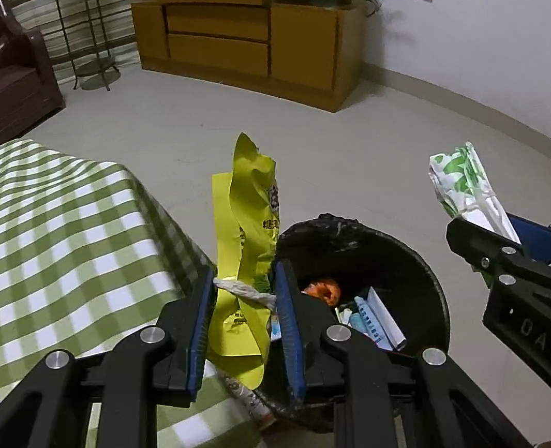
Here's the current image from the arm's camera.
Input: The surface at <14, 161> and the surface at <214, 247>: how much farther off is the second one (m)?
Output: approx. 0.61m
Input: Is the distance from the camera to the surface at <329, 72> greater than the distance to the surface at <139, 28>?
Output: no
Input: So how far away from us is the surface at <204, 49> in this picture (m)?
Output: approx. 1.44m
Input: please estimate depth for the surface at <331, 125>
[m]
Output: approx. 1.30m
Input: 0.7m — is the surface at <386, 151> closer than that to the camera?
Output: no
Input: How distant is the surface at <331, 125> from the surface at <386, 151> (m)?
Output: approx. 0.26m
Input: Using depth, how far is the surface at <139, 28> from the surface at <329, 72> (m)?
Output: approx. 1.19m
